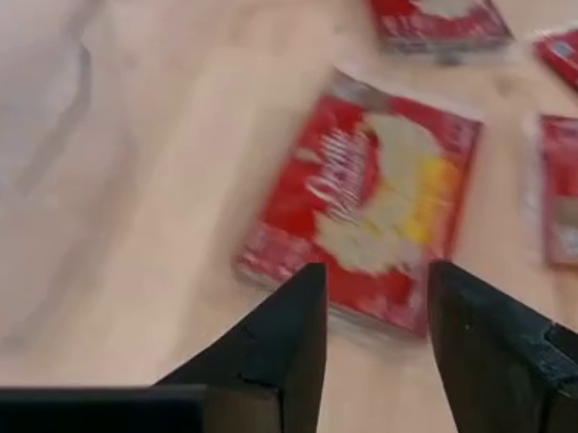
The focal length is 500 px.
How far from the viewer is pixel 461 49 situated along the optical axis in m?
0.36

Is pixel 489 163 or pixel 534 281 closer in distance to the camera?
pixel 534 281

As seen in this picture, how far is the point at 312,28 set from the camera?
0.37m

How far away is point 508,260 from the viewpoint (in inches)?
10.55

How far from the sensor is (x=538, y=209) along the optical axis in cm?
28.3

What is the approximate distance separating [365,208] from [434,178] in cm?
4.7

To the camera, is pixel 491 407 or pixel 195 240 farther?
pixel 195 240

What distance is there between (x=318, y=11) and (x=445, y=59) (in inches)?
4.13

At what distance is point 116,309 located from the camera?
250mm

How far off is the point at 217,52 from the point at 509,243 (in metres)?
0.23

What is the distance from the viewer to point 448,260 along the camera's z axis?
10.28 inches

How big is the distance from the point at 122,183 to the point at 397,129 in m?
0.16

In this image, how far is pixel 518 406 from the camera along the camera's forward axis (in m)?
0.06

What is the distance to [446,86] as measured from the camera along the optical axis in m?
0.34

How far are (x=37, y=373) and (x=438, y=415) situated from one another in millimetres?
181

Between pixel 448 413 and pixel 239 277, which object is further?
pixel 239 277

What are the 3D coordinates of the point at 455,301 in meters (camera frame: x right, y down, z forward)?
(0.028, 0.014, 0.082)

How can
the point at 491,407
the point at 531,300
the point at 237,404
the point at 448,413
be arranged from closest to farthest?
the point at 237,404 → the point at 491,407 → the point at 448,413 → the point at 531,300

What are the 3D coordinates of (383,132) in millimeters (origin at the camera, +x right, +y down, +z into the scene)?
(58, -51, 297)

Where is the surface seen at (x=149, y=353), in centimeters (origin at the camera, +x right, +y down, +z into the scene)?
(-6.4, 6.3, 23.9)

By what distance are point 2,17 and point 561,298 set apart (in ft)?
1.35

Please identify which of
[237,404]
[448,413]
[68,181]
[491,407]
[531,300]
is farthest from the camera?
[68,181]

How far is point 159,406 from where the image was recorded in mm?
35
